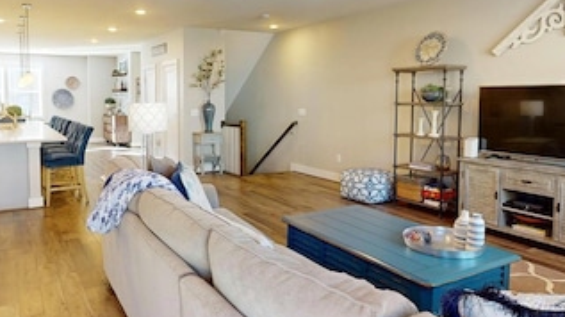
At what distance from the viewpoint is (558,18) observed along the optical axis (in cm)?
430

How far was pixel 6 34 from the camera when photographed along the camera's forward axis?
7.94 m

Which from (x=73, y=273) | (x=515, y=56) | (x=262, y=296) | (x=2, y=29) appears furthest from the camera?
(x=2, y=29)

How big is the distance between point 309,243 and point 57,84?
1094 cm

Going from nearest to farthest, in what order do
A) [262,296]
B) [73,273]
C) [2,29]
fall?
1. [262,296]
2. [73,273]
3. [2,29]

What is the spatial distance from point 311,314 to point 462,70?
15.3 feet

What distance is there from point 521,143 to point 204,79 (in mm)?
4806

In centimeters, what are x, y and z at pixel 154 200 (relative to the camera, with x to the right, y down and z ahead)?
(-64, 20, 213)

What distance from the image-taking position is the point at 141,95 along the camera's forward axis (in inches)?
395

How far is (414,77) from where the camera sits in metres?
5.61

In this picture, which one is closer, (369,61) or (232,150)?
(369,61)

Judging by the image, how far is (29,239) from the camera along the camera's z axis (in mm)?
3886

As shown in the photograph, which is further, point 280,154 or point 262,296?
point 280,154

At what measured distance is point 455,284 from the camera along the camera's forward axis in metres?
2.32

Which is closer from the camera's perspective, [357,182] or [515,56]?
[515,56]

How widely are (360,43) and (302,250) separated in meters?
4.06

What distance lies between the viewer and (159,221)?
6.42 feet

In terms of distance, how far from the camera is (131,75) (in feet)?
35.3

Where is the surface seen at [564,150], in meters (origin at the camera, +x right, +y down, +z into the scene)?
(2.49, -0.10, 4.23)

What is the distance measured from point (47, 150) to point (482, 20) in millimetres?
5459

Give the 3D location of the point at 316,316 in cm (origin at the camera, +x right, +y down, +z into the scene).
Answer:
(7, 36, 106)

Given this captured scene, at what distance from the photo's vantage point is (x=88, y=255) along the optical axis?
358cm

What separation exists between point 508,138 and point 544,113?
16.7 inches
